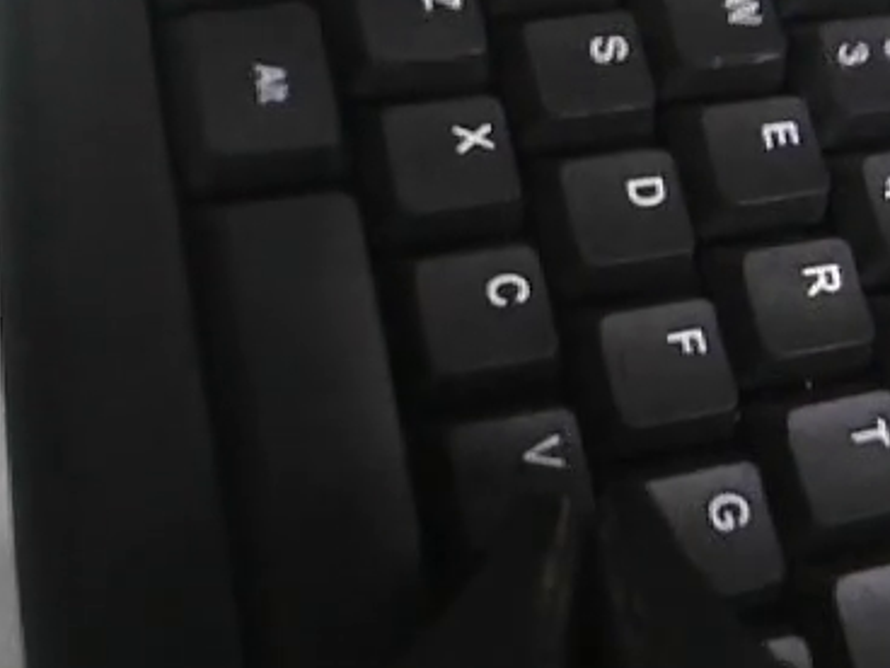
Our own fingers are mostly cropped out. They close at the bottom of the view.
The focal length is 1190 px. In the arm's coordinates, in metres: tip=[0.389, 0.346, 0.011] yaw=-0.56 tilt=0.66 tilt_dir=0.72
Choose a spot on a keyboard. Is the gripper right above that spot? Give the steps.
Keyboard: pixel (487, 139)
Spot straight below the gripper: (577, 641)
Offset right in the image ≈ -0.011 m
Offset up in the image ≈ 0.056 m
Image right, in the arm's axes = (cos(yaw), sin(yaw)) = (cos(-0.56), sin(-0.56)) = (0.847, -0.531)
Image up, in the arm's axes = (-sin(yaw), cos(yaw)) = (0.531, 0.847)
Move = offset right × image right + offset up × image up = -0.011 × (0.847, -0.531) + 0.056 × (0.531, 0.847) = (0.020, 0.053) m
Goal = tip + move = (0.389, 0.346) + (0.020, 0.053) = (0.409, 0.399) m
Length of the move = √(0.020² + 0.053²) = 0.057 m
Lined up (within 0.02 m)? 0.057 ≥ 0.02, so no
